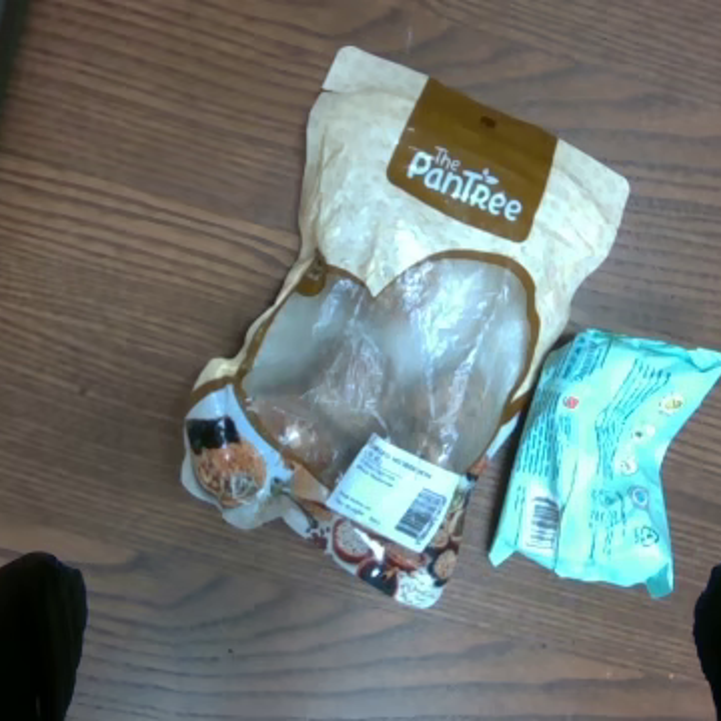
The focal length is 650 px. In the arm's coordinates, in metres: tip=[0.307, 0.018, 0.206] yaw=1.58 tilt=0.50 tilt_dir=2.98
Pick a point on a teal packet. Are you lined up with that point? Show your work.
Teal packet: pixel (625, 387)
Spot straight below the gripper: (341, 456)
Gap right in the image ~ 0.124 m
Gap up in the image ~ 0.031 m
Image right, in the arm's axes = (cos(yaw), sin(yaw)) = (cos(1.58), sin(1.58)) = (-0.009, 1.000)
Image up, in the arm's axes = (-sin(yaw), cos(yaw)) = (-1.000, -0.009)
Move = gap right * image right + gap up * image up = 0.124 * (-0.009, 1.000) + 0.031 * (-1.000, -0.009) = (-0.032, 0.124) m
Target = tip + move = (0.307, 0.018) + (-0.032, 0.124) = (0.275, 0.142) m
Distance to move = sqrt((-0.032)**2 + 0.124**2) = 0.128 m
Lined up (within 0.02 m)? 0.128 >= 0.02, so no
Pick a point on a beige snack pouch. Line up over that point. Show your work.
Beige snack pouch: pixel (349, 423)
Spot straight below the gripper: (341, 456)
Gap right in the image ~ 0.003 m
Gap up in the image ~ 0.015 m
Image right, in the arm's axes = (cos(yaw), sin(yaw)) = (cos(1.58), sin(1.58)) = (-0.009, 1.000)
Image up, in the arm's axes = (-sin(yaw), cos(yaw)) = (-1.000, -0.009)
Move = gap right * image right + gap up * image up = 0.003 * (-0.009, 1.000) + 0.015 * (-1.000, -0.009) = (-0.015, 0.003) m
Target = tip + move = (0.307, 0.018) + (-0.015, 0.003) = (0.292, 0.021) m
Distance to move = sqrt((-0.015)**2 + 0.003**2) = 0.015 m
Lined up to begin with (within 0.02 m)? 0.015 < 0.02, so yes
